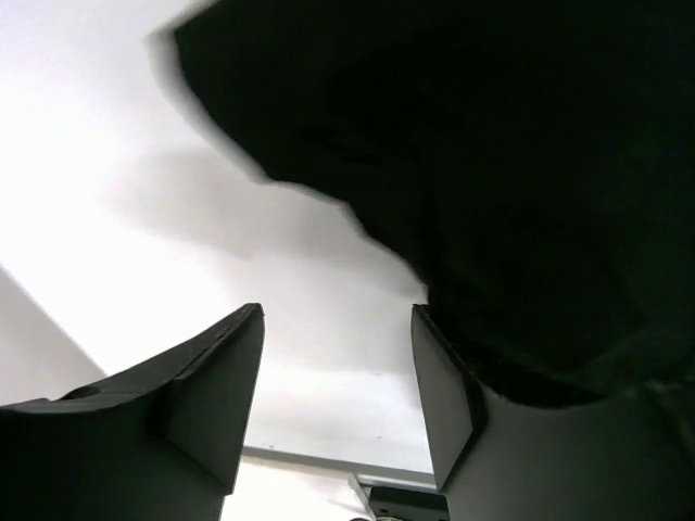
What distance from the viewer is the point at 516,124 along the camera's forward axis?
10.4 centimetres

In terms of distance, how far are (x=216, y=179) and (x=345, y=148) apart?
5.3cm

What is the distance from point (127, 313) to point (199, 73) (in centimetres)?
15.0

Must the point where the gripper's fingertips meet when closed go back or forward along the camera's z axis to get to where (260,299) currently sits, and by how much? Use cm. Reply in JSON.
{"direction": "forward", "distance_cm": 3.5}

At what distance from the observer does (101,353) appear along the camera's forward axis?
10.35 inches

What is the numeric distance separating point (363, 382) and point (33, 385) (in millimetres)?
215

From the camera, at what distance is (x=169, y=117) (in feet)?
0.45

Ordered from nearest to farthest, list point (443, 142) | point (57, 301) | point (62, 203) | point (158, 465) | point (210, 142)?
point (158, 465) < point (443, 142) < point (210, 142) < point (62, 203) < point (57, 301)

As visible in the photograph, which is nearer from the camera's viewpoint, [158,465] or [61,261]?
[158,465]

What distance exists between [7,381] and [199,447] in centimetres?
23.9

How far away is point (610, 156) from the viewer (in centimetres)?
10.3

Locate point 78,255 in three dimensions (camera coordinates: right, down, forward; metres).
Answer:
(-0.130, -0.005, 0.201)

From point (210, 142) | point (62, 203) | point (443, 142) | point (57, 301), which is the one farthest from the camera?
point (57, 301)

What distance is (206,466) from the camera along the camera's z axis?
0.314 feet

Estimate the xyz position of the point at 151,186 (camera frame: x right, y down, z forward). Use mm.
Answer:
(-75, -30, 159)

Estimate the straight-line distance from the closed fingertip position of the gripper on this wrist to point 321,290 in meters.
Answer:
0.02

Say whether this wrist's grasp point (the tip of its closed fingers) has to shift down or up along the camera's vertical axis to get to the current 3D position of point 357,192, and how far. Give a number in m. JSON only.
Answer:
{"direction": "up", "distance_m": 0.039}

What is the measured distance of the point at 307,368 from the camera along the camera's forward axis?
0.687 ft

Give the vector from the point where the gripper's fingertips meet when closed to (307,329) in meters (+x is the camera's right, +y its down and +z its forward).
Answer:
(-0.013, 0.012, 0.040)

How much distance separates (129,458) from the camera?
63 millimetres

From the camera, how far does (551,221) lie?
4.67 inches

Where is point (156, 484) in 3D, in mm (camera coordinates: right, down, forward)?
(-33, 38, 73)

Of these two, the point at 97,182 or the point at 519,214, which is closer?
the point at 519,214

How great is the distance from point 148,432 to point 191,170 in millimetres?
103

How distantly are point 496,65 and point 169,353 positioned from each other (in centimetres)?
10.1

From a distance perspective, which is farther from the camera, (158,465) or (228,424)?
(228,424)

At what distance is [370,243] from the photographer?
0.15 metres
